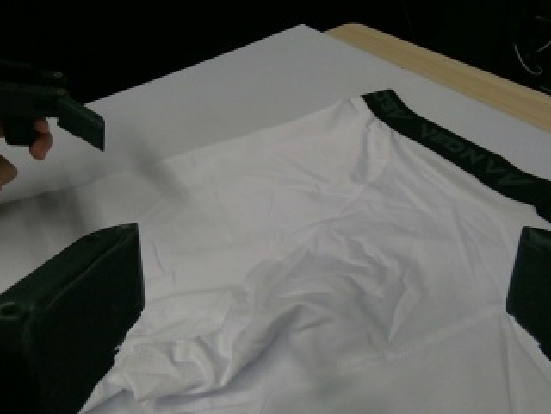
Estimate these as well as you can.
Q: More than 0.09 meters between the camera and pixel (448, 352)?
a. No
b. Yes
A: b
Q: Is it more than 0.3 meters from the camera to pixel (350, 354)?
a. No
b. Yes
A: a
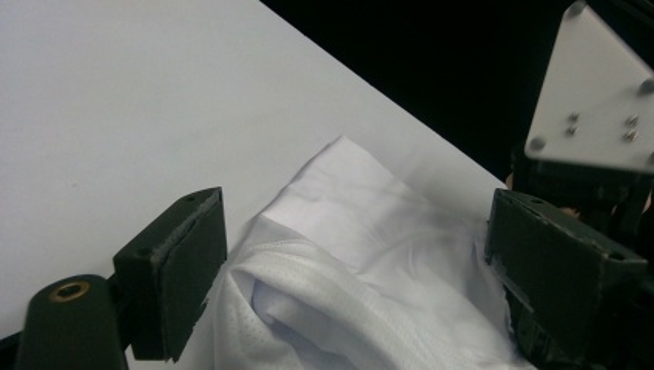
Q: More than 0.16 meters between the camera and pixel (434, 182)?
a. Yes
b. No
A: a
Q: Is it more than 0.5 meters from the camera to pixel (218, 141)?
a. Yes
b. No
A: b
